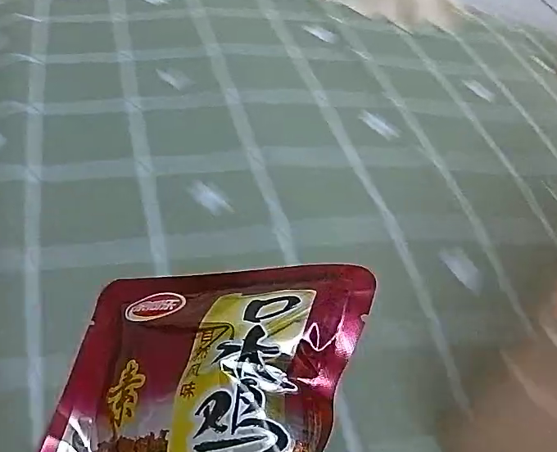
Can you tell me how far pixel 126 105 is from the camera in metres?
0.289

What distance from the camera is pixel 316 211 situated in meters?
0.258

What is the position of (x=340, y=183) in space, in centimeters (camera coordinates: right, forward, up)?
(2.8, 27.4, 1.9)

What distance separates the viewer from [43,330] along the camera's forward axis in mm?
193

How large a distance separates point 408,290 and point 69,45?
8.99 inches

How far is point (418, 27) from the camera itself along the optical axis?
41.9 centimetres

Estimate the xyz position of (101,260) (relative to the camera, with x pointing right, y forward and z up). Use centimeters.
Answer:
(-6.5, 21.9, -1.2)

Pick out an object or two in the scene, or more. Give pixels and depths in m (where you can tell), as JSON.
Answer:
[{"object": "red foil snack packet", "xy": [224, 384]}, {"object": "green checked mat", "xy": [117, 122], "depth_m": 0.279}]

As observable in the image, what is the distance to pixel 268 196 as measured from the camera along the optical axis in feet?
0.851

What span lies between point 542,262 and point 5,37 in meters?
0.312

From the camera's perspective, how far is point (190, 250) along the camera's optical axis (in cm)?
23.0

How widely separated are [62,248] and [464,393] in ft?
0.517

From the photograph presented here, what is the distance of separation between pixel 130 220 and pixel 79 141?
0.057 metres

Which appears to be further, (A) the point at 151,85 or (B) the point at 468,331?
(A) the point at 151,85

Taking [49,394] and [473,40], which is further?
[473,40]

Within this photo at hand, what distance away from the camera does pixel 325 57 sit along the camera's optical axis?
356 millimetres

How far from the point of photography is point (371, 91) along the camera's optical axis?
33.8 centimetres

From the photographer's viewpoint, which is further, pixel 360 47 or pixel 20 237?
pixel 360 47
